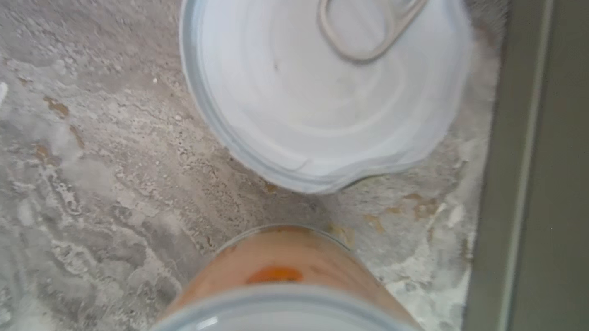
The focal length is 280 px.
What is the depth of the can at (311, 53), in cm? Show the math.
Actual size ≈ 7.6 cm
Opposite edges: (181, 53), (470, 53)
Apparent size = 470 − 181 = 289 px
Distance from the camera = focal length × actual size / apparent size = 280 × 7.6 / 289 = 7.4 cm
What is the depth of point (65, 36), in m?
0.123
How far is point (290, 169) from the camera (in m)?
0.072
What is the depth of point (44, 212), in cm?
12.2
